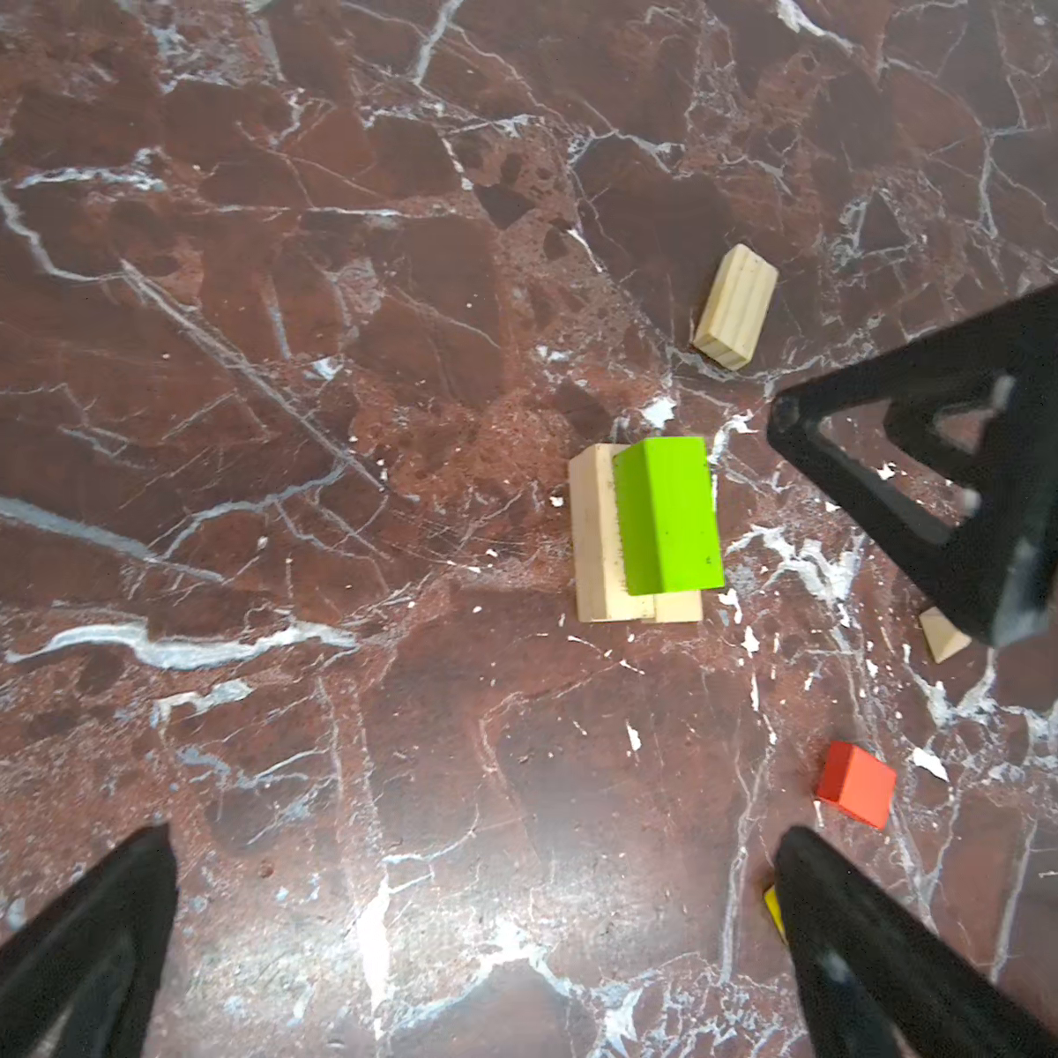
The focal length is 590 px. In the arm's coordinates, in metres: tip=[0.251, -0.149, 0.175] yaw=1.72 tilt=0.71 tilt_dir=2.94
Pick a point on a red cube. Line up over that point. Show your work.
Red cube: pixel (858, 784)
Spot straight below the gripper: (360, 734)
Gap right in the picture ≈ 0.251 m
Gap up in the picture ≈ -0.032 m
Picture right, in the arm's axes = (cos(yaw), sin(yaw)) = (cos(1.72), sin(1.72)) = (-0.149, 0.989)
Picture up, in the arm's axes = (-sin(yaw), cos(yaw)) = (-0.989, -0.149)
Move = gap right × picture right + gap up × picture up = 0.251 × (-0.149, 0.989) + (-0.032) × (-0.989, -0.149) = (-0.006, 0.253) m
Goal = tip + move = (0.251, -0.149) + (-0.006, 0.253) = (0.245, 0.104) m
Length of the move = √((-0.006)² + 0.253²) = 0.253 m
Already lined up (within 0.02 m)? 0.253 ≥ 0.02, so no
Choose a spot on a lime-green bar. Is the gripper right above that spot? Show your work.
Lime-green bar: pixel (664, 487)
Spot straight below the gripper: (360, 734)
Gap right in the picture ≈ 0.114 m
Gap up in the picture ≈ 0.094 m
Picture right, in the arm's axes = (cos(yaw), sin(yaw)) = (cos(1.72), sin(1.72)) = (-0.149, 0.989)
Picture up, in the arm's axes = (-sin(yaw), cos(yaw)) = (-0.989, -0.149)
Move = gap right × picture right + gap up × picture up = 0.114 × (-0.149, 0.989) + 0.094 × (-0.989, -0.149) = (-0.110, 0.099) m
Goal = tip + move = (0.251, -0.149) + (-0.110, 0.099) = (0.141, -0.050) m
Length of the move = √((-0.110)² + 0.099²) = 0.148 m
Lined up (within 0.02 m)? 0.148 ≥ 0.02, so no
